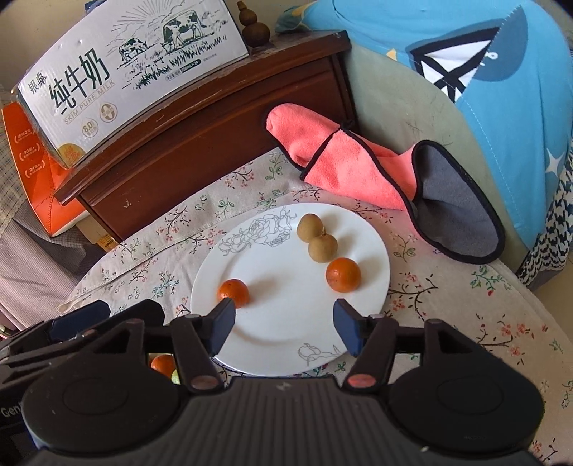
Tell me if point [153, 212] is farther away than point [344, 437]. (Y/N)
Y
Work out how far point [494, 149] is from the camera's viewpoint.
Around 15.4 centimeters
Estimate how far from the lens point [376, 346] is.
Around 7.3 centimeters
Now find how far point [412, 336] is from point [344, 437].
Around 5.3 centimeters
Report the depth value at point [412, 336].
Around 8.0 centimeters
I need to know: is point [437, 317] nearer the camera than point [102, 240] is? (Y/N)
Y
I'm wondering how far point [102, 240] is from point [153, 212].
Around 27.1 centimeters
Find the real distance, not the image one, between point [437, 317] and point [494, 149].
Around 14.6 centimeters
